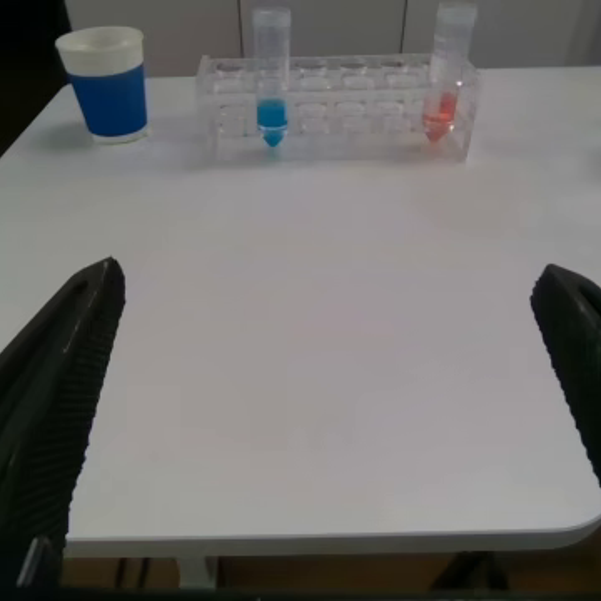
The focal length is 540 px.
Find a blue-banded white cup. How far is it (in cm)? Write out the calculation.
Location: (99, 50)
Opposite edges: (74, 86), (144, 83)
Apparent size = sqrt((144 - 74)^2 + (86 - 83)^2) = 70 px
Actual size ≈ 6.3 cm
Depth = focal length * actual size / apparent size = 540 * 6.3 / 70 = 48.6 cm
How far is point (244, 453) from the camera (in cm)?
26.1
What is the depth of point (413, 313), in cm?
33.3
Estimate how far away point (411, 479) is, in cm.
24.8
